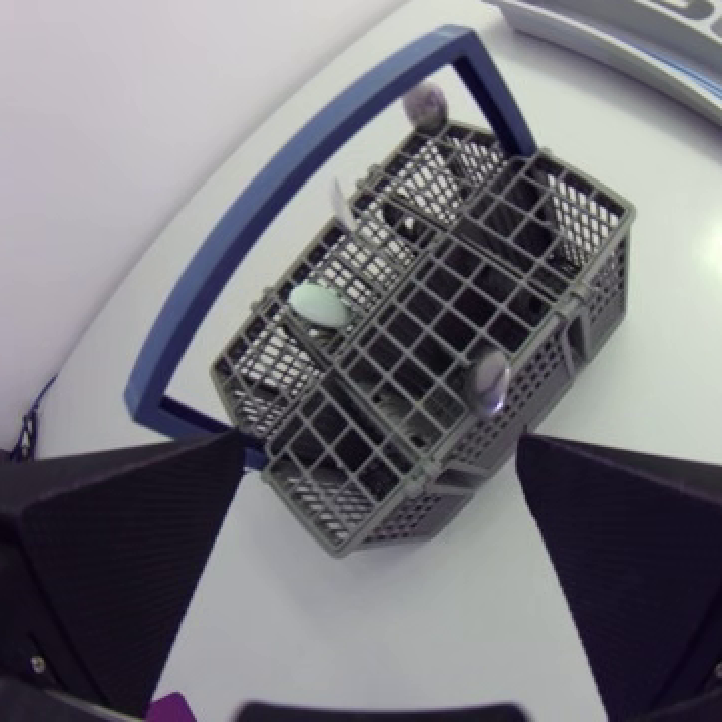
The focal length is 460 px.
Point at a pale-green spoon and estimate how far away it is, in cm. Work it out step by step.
Position in the image: (319, 303)
Opposite edges: (297, 285), (340, 328)
Apparent size = sqrt((340 - 297)^2 + (328 - 285)^2) = 61 px
Real size: about 3.0 cm
Depth = focal length * real size / apparent size = 460 * 3.0 / 61 = 22.6 cm
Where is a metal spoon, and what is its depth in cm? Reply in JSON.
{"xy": [490, 382], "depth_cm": 16.7}
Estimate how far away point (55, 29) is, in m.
0.35
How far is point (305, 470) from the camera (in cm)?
21.3
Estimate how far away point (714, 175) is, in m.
0.27
